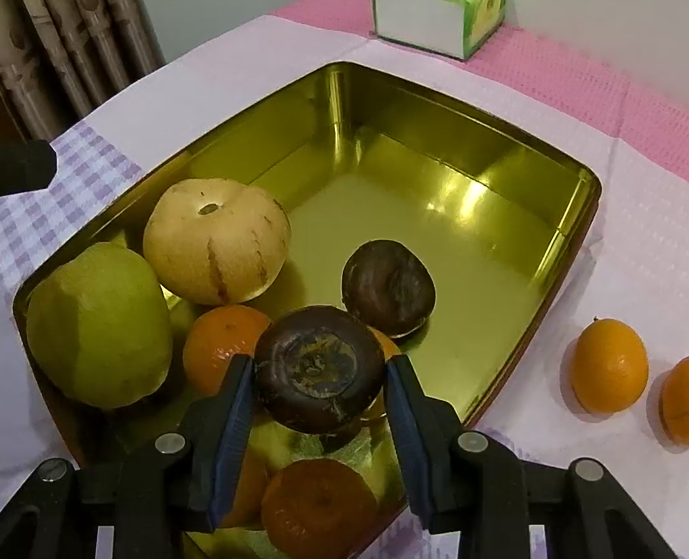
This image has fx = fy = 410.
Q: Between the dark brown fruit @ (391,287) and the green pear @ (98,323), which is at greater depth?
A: The dark brown fruit.
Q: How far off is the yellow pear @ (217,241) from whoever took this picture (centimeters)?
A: 15.1 cm.
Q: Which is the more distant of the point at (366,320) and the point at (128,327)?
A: The point at (366,320).
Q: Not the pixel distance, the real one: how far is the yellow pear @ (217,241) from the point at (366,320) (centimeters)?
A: 6.6 cm.
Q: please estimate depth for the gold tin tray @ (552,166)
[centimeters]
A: 17.7 cm.
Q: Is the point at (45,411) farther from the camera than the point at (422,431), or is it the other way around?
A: The point at (45,411).
